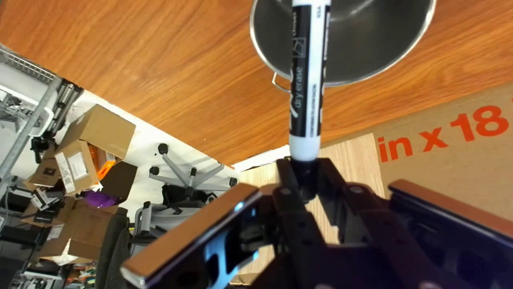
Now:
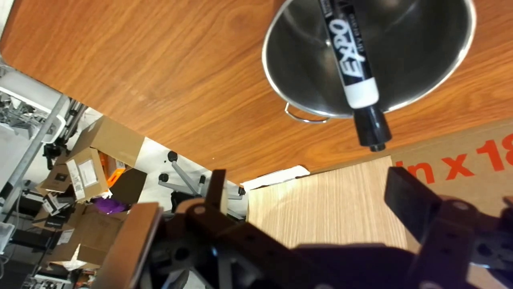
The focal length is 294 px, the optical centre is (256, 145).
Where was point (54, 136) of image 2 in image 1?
[41, 129]
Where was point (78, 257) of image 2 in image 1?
[69, 252]
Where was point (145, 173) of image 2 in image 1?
[135, 166]
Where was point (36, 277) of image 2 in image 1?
[25, 273]
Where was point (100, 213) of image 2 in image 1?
[90, 208]
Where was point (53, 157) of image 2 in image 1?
[41, 151]
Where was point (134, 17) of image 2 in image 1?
out of view
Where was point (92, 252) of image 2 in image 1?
[83, 246]
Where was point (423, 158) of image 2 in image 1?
[402, 133]
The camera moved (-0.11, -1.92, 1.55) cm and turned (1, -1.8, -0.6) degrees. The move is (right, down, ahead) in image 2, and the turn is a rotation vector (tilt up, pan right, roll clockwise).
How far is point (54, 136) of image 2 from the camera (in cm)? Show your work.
In image 1: (41, 129)
Lens distortion: small
Corrected for the turn = (41, 129) rotated by (-1, 1.8, 0.6) degrees = (55, 132)
Shift in y = 132 - 136 = -4 px, too small to triangulate
Depth ≈ 142.8 cm
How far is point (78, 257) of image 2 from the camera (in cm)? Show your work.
In image 1: (69, 252)
Lens distortion: small
Corrected for the turn = (69, 252) rotated by (-1, 1.8, 0.6) degrees = (79, 254)
Shift in y = 254 - 257 = -3 px, too small to triangulate
Depth ≈ 234.3 cm
